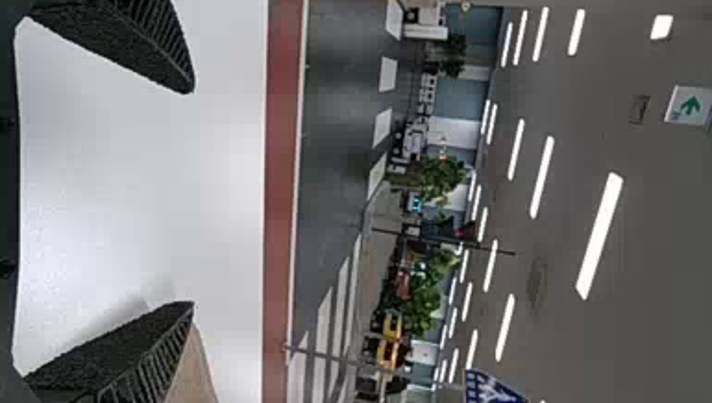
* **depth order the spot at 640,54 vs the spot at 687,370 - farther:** the spot at 640,54
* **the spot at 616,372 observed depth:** 10.4ft
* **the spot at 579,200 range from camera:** 14.8ft
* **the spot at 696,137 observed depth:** 8.6ft
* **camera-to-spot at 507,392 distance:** 10.3ft
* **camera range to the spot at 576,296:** 13.8ft
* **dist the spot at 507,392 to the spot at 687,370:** 3.9ft
